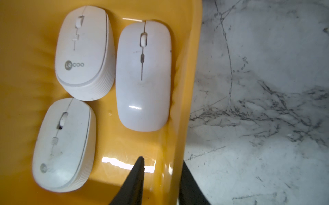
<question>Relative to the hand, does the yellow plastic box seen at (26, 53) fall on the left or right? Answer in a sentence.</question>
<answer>To center on the yellow plastic box seen at (26, 53), the arm must translate left.</answer>
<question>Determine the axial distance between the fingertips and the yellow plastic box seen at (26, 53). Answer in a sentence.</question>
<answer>For the fingertips to be even with the yellow plastic box seen at (26, 53), the arm must advance 0.064m.</answer>
